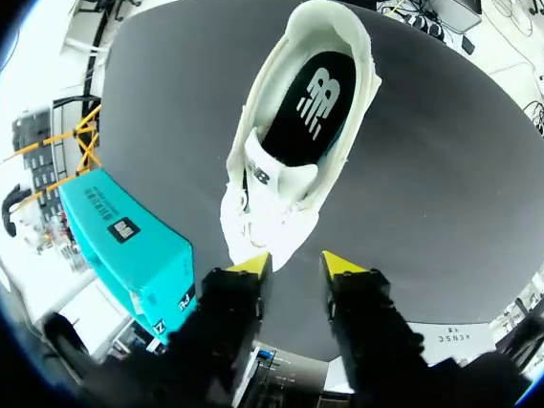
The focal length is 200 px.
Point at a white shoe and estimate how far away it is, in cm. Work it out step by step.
Location: (317, 81)
Endpoints: (242, 113), (346, 159)
Span in pixels = √((346 - 242)² + (159 - 113)²) = 114 px
Physical span ≈ 7.8 cm
Distance = focal length × physical span / span in pixels = 200 × 7.8 / 114 = 13.7 cm
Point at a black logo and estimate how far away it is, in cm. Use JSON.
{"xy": [123, 229], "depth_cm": 26.8}
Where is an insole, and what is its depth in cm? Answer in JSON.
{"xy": [311, 117], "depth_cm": 16.2}
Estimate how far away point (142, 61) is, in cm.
23.7
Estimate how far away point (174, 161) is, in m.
0.278
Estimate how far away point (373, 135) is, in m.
0.199
